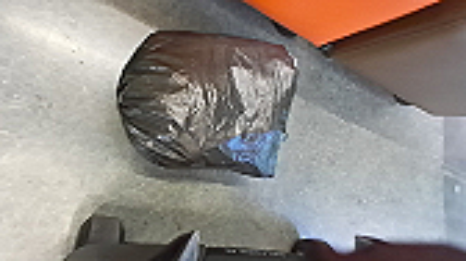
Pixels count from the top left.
Q1. The black plastic trash bag — depth?
A1. ~432 mm

Q2. Tell me if the black plastic trash bag would slide into a 570 mm opening without touching the sides.
A2. Yes

